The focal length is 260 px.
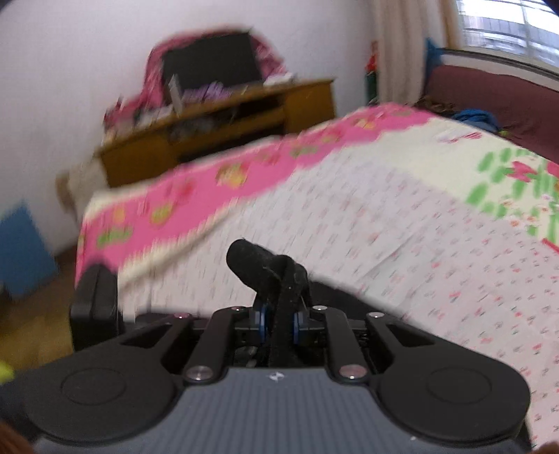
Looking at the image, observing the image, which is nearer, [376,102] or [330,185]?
[330,185]

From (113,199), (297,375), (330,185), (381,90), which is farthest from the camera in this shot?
(381,90)

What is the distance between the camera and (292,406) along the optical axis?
4.6cm

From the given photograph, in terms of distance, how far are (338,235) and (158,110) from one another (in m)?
1.277

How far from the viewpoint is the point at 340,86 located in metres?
1.931

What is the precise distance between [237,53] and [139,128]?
800 mm

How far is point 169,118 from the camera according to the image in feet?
3.484

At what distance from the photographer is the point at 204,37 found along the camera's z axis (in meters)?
1.203

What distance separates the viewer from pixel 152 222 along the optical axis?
1.865 feet

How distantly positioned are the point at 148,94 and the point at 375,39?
6.697 feet

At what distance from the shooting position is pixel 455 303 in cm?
27.4

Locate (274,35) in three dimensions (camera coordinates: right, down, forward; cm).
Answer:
(-0.6, -140.3, 146.6)

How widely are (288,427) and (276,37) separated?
6.663 ft

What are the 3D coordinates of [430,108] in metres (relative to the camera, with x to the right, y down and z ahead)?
(1.112, -0.891, 1.477)

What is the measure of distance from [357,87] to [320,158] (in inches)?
71.24

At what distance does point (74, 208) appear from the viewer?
3.999 feet

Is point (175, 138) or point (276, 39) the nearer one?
point (175, 138)

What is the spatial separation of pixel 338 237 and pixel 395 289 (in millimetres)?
129

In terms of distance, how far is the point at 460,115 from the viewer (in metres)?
1.283

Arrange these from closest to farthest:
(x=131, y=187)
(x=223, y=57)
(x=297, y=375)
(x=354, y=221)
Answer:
(x=297, y=375), (x=354, y=221), (x=131, y=187), (x=223, y=57)

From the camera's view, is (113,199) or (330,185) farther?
(113,199)

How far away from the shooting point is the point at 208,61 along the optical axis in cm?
126.7

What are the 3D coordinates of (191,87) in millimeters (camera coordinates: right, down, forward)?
(-478, -830, 1270)
